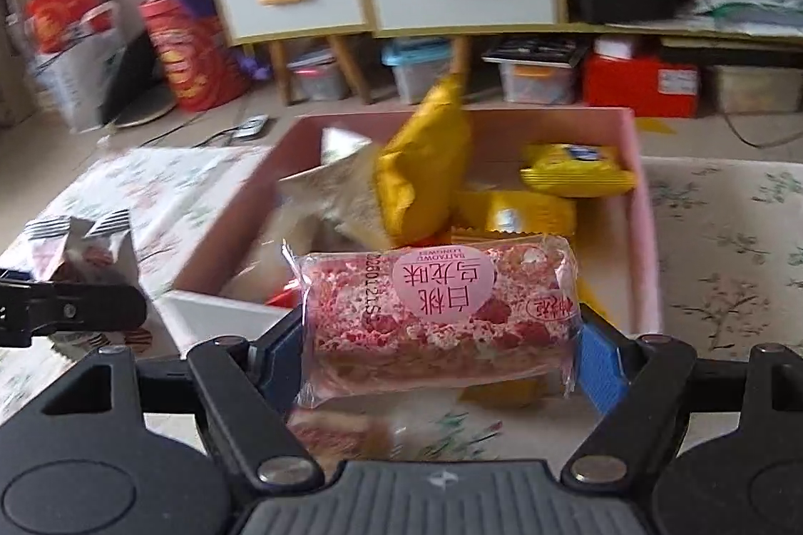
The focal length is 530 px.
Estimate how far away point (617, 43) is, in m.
0.96
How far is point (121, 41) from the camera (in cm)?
144.1
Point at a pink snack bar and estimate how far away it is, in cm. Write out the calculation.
Position in the image: (438, 319)
Opposite edges: (305, 330), (577, 308)
Apparent span = √((577 - 305)² + (330 - 308)²) = 273 px
True span ≈ 6.6 cm
Distance from the camera = focal length × true span / apparent span = 530 × 6.6 / 273 = 12.8 cm
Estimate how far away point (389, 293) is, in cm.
12.8
